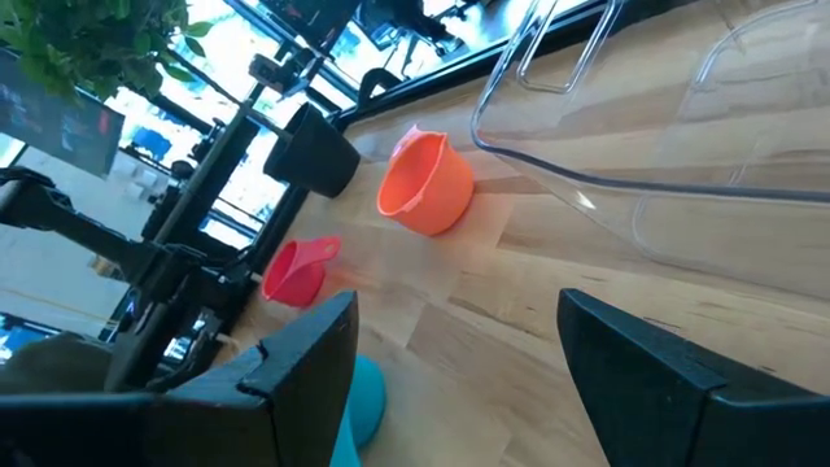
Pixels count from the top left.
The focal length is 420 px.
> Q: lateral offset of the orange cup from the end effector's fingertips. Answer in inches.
0.4 inches to the left.
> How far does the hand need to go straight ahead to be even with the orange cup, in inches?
8.1 inches.
